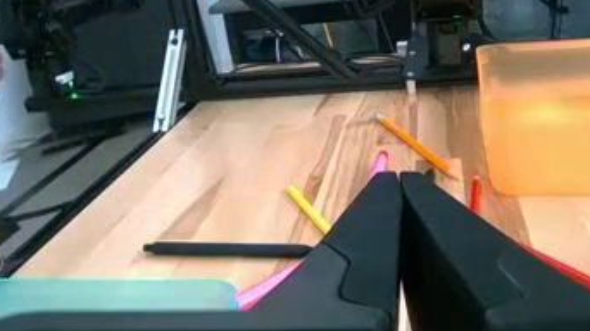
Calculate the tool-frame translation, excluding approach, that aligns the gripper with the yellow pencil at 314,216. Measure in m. Move the gripper 0.041 meters to the left and 0.205 meters down.
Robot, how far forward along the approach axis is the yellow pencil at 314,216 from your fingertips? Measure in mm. 312 millimeters or so.
